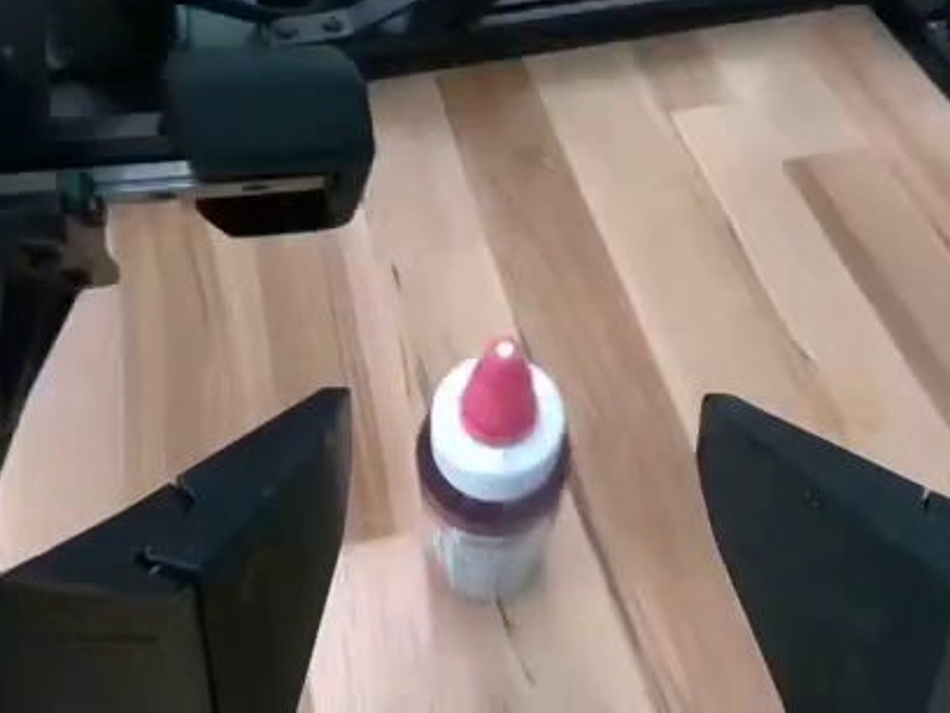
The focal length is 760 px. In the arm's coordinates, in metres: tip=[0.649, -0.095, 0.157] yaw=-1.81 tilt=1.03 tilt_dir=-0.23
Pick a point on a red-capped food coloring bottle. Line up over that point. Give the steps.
Red-capped food coloring bottle: pixel (494, 434)
Going straight down, the gripper lands at: (516, 665)
Error right in the image ≈ -0.006 m
Error up in the image ≈ 0.021 m
Image right, in the arm's axes = (cos(yaw), sin(yaw)) = (cos(-1.81), sin(-1.81)) = (-0.237, -0.972)
Image up, in the arm's axes = (-sin(yaw), cos(yaw)) = (0.972, -0.237)
Move = error right * image right + error up * image up = -0.006 * (-0.237, -0.972) + 0.021 * (0.972, -0.237) = (0.022, 0.001) m
Target = tip + move = (0.649, -0.095) + (0.022, 0.001) = (0.671, -0.094) m
Distance to move = sqrt(0.022^2 + 0.001^2) = 0.022 m
Lined up before the move (within 0.02 m)? 0.022 >= 0.02, so no
